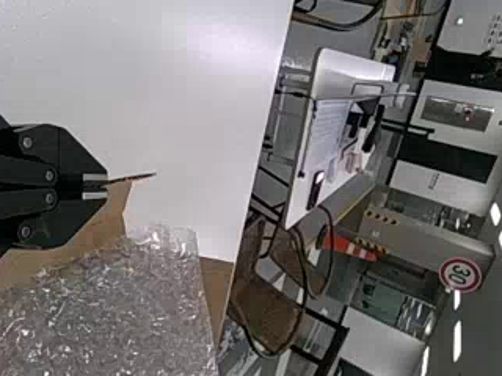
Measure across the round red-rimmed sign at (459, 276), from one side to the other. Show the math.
Physical span ~ 43.2 cm
Opposite edges: (455, 289), (466, 258)
Apparent span = sqrt((466 - 455)**2 + (289 - 258)**2) = 33 px
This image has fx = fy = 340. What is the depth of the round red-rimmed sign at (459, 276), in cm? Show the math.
Distance from the camera = focal length * physical span / apparent span = 340 * 43.2 / 33 = 445.1 cm
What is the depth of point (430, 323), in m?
9.10
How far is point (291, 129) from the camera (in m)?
2.93
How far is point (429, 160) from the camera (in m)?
9.27
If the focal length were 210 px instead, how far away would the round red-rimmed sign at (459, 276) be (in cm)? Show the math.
Distance from the camera = focal length * physical span / apparent span = 210 * 43.2 / 33 = 274.9 cm
